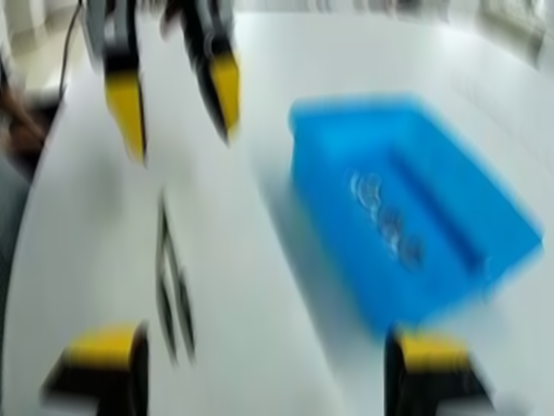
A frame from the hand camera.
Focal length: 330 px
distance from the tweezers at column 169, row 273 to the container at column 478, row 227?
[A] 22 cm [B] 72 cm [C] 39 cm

A

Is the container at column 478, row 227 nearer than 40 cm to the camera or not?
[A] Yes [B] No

A

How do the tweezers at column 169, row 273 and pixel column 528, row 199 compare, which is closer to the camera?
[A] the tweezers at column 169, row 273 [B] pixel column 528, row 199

A

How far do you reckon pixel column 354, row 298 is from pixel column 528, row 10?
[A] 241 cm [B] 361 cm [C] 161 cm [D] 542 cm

D

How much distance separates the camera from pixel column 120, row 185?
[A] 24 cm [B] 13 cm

A

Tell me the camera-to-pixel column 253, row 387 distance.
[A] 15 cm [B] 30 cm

A

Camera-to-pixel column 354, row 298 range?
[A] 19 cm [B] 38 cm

A

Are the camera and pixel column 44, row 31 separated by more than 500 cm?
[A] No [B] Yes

A

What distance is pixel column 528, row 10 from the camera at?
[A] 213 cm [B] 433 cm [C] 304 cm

C

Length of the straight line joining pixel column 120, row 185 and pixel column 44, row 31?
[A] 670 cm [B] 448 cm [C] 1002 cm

B

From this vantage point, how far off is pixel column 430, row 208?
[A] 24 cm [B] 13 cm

A

